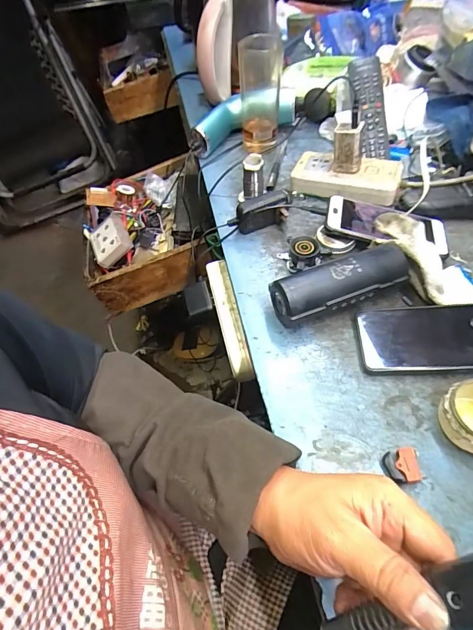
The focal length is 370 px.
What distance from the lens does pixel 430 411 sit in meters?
0.35

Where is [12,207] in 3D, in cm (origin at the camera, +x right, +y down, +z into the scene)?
(-108.9, -52.3, 179.4)

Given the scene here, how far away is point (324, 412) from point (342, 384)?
0.04 m

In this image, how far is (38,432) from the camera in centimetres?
21.4

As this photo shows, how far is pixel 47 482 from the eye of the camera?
0.675ft

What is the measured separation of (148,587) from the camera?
261mm

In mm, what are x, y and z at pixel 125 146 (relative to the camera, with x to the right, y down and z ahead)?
(-557, -841, 1845)

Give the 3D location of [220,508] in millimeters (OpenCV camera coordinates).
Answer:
(-12, 139, 264)

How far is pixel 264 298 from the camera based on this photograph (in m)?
0.45

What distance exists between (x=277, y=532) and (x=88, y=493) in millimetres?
127

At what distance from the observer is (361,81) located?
1.902 ft

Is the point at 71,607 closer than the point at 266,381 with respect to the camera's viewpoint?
Yes

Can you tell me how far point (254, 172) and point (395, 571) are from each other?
1.524 ft

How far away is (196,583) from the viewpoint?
0.33 metres

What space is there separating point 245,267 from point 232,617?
390mm

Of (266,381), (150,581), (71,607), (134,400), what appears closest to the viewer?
(71,607)

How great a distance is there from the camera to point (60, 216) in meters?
1.84

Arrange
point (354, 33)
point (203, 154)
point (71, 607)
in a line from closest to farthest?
1. point (71, 607)
2. point (203, 154)
3. point (354, 33)

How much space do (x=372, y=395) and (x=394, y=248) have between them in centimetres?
17.1

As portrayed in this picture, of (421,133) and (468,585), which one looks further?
(421,133)

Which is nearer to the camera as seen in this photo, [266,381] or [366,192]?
[266,381]

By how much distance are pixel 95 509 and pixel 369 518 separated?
0.565 feet

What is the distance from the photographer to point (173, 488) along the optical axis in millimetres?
299
